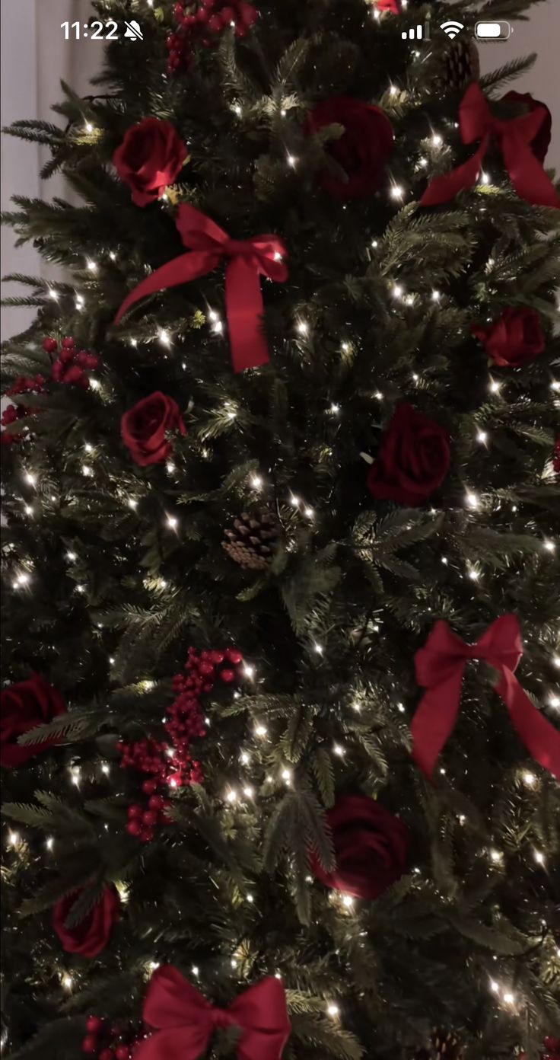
Q: Edge to edge, how wide is the bow tail @ column 245, row 315 in mm? Return JSON.
A: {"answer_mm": 36}
Q: i need the depth for the red ribbon bow @ column 235, row 279
(in mm) Return JSON.
A: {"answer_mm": 932}
Q: Please, the length of the red berry cluster @ column 180, row 732 in mm? Return JSON.
A: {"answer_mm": 227}
Q: In the real world, how wide is the red rose @ column 364, row 847 in mm? Return JSON.
A: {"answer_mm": 102}
Q: How long is the bow tail @ column 245, row 315 from one end to the other in mm? Return JSON.
A: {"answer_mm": 118}
